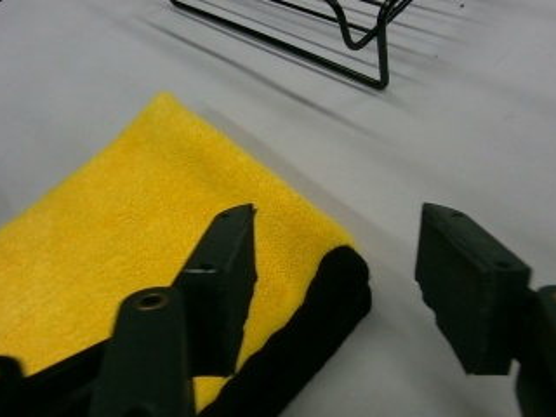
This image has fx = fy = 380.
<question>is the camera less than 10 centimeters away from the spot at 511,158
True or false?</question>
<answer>False.</answer>
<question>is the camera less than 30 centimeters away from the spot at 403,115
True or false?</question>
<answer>True.</answer>
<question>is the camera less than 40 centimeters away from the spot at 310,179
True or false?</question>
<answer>True.</answer>
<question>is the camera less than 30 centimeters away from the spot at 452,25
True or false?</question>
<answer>True.</answer>
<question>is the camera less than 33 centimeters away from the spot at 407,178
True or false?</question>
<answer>True.</answer>
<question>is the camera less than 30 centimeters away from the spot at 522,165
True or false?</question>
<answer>True.</answer>
